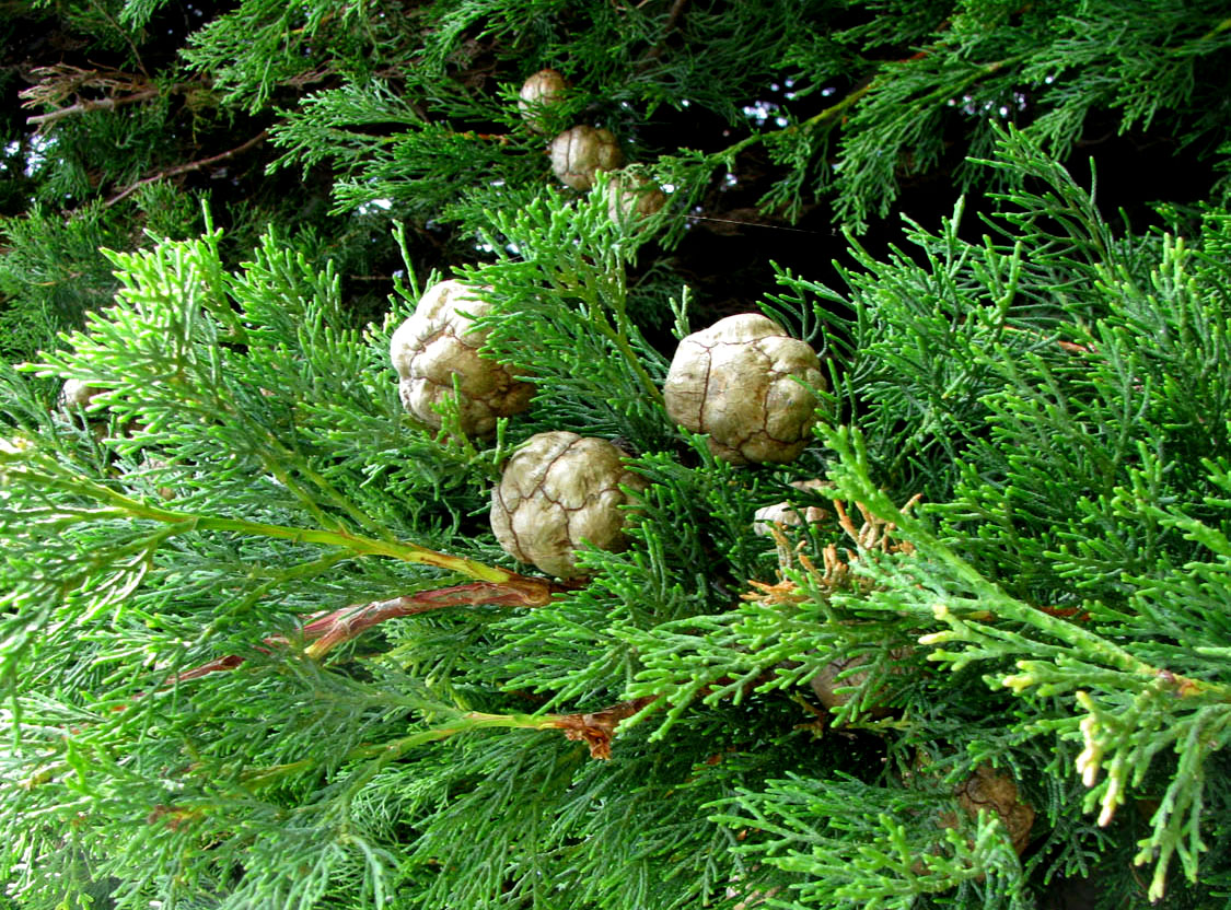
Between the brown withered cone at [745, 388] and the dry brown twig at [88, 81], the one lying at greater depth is the dry brown twig.
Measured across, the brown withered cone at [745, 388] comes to 3.1 centimeters.
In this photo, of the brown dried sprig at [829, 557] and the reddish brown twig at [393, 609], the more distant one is the reddish brown twig.
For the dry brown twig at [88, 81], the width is 1.8 centimeters.
